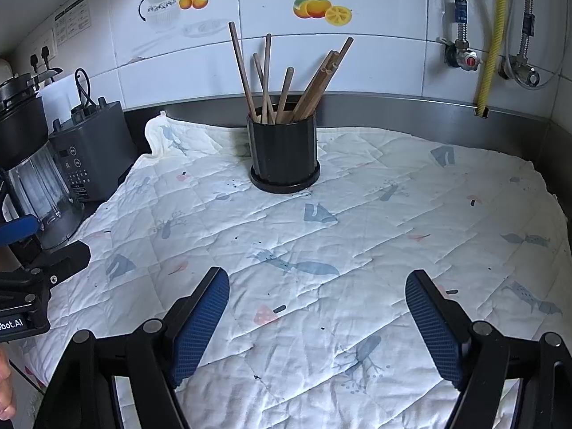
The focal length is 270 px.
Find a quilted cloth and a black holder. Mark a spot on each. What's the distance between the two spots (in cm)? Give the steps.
Quilted cloth: at (317, 369), depth ≈ 20.0 cm
Black holder: at (286, 167), depth ≈ 39.5 cm
Offset across the image ≈ 19.7 cm
Depth offset = 39.5 - 20.0 = 19.5 cm
Distance = √(offset across the image² + depth offset²) = √(19.7² + 19.5²) = 27.7 cm
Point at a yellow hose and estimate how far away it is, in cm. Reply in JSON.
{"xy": [483, 90], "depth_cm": 41.6}
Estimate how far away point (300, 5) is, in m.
0.385
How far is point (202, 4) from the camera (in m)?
0.386
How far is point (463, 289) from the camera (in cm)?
25.5
